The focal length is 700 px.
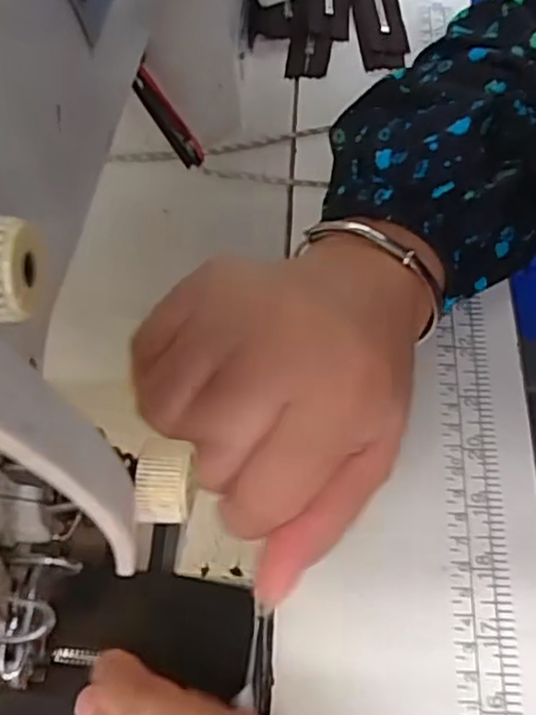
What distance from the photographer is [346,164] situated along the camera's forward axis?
0.296m

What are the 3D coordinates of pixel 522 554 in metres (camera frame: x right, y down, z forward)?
(0.104, 0.080, 0.279)

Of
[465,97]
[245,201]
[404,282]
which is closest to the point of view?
[404,282]

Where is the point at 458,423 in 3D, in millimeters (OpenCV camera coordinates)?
(86, 29, 308)

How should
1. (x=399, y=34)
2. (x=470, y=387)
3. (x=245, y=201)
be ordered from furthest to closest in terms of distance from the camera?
(x=399, y=34) > (x=245, y=201) > (x=470, y=387)

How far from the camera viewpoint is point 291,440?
0.197 meters

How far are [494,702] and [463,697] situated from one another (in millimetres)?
12

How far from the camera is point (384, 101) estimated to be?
1.006 ft

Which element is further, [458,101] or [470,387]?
[470,387]

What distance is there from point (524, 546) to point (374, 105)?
20.3 centimetres

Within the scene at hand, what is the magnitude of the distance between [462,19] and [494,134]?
0.293ft

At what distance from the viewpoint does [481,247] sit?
27.9 centimetres

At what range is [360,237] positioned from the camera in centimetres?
26.5

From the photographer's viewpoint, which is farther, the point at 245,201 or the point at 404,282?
the point at 245,201

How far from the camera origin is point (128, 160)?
1.278ft

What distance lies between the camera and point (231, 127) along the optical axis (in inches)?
15.01

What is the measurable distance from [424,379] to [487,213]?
0.272ft

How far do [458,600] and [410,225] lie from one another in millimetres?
148

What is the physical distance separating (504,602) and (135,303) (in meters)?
0.215

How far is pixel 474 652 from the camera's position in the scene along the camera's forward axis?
0.264 m

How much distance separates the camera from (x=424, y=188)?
0.267 meters

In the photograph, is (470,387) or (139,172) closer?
(470,387)

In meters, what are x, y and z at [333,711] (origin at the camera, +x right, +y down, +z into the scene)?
(0.024, 0.129, 0.258)
